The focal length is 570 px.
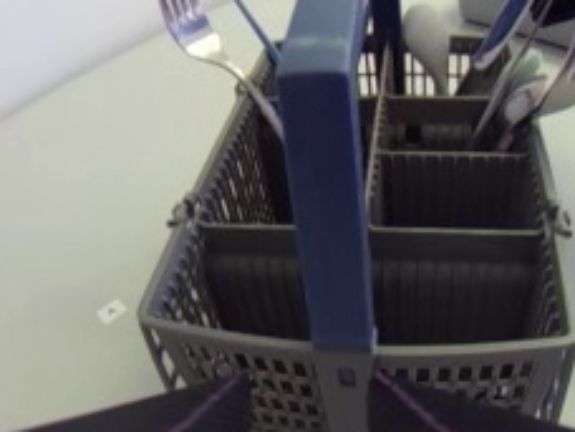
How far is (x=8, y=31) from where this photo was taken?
1.919ft

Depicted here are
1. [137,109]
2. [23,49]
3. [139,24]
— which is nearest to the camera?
[137,109]

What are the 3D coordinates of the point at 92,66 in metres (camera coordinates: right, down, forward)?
(-0.249, -0.190, 0.684)

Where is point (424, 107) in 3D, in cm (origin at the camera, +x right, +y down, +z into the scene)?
(8.0, -6.4, 32.4)

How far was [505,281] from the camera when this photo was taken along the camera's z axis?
0.804 ft

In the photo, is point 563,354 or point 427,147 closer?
point 563,354

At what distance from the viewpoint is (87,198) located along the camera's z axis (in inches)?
18.19

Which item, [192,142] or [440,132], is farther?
[192,142]

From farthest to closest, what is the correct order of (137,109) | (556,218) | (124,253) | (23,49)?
(23,49), (137,109), (124,253), (556,218)

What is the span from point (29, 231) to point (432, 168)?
0.328 meters

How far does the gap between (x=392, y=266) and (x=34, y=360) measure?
239 millimetres

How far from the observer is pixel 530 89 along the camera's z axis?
0.965 ft

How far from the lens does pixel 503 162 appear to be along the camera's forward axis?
283mm

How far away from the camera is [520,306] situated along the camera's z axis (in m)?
0.247

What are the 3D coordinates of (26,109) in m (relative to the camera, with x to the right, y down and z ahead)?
(-0.307, -0.126, 0.616)

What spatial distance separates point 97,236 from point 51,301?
6.7cm

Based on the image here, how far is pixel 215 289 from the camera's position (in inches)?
10.91

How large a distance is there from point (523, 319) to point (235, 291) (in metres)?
0.138

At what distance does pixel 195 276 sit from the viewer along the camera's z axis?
0.265m

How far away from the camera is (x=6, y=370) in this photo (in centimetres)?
33.6

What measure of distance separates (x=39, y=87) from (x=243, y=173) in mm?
460

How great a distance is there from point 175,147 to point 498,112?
28.8 cm
